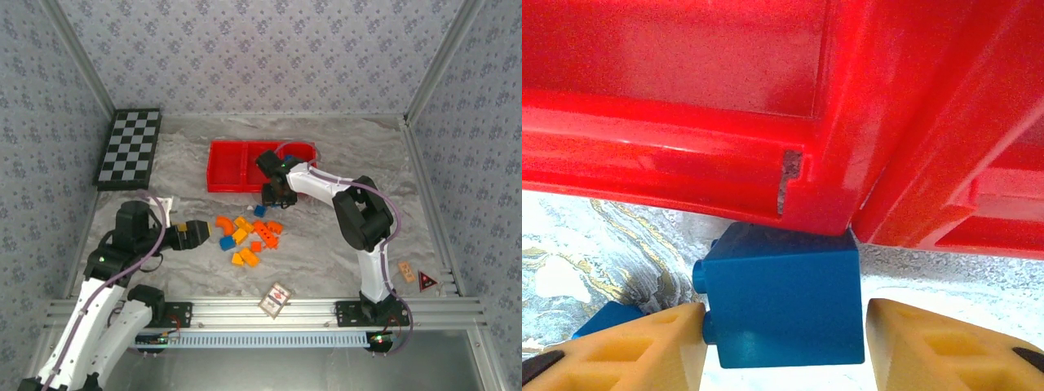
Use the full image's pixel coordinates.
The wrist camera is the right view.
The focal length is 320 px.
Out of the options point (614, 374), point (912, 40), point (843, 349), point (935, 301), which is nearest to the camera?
point (912, 40)

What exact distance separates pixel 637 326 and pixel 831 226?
51mm

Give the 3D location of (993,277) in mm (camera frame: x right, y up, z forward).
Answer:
(70, -27, 106)

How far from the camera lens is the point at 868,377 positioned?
0.118 m

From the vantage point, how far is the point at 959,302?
0.356 ft

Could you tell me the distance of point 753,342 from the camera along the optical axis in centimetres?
8.1

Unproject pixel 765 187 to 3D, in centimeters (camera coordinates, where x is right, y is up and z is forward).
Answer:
(-0.4, 0.2, 6.4)

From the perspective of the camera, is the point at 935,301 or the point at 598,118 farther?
the point at 935,301

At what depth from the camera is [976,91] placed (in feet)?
0.107

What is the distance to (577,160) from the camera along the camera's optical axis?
0.219 feet

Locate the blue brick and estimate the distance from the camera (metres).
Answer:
(781, 285), 0.077 metres

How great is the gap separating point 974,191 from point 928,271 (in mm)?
62

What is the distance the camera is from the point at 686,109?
6.2cm

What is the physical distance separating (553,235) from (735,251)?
7.9 cm

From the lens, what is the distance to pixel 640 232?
11.2 cm

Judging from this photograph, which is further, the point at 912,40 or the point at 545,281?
the point at 545,281

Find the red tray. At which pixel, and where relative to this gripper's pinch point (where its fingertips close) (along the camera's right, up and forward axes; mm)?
[686, 122], offset (-19, 49, -35)

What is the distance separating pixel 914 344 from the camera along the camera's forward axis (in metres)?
0.064

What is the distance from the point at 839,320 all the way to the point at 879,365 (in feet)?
0.061
